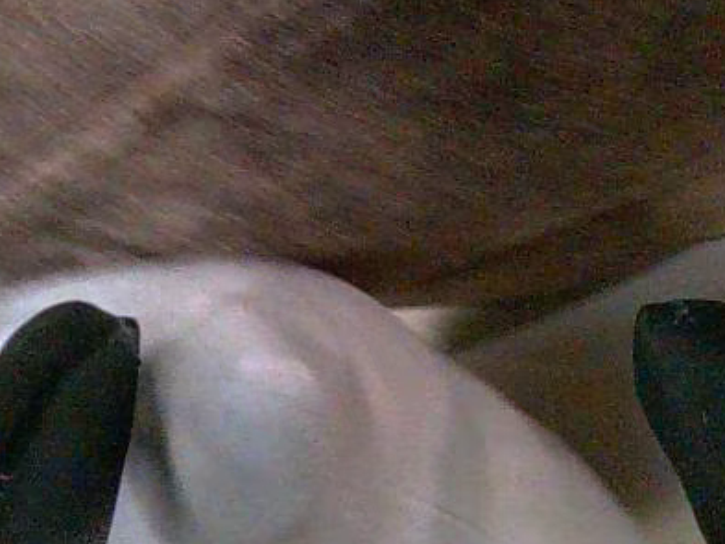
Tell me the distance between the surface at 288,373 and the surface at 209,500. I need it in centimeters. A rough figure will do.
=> 2 cm
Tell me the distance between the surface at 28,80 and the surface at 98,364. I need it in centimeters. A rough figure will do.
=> 5 cm
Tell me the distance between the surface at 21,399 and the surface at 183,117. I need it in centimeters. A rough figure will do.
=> 5 cm
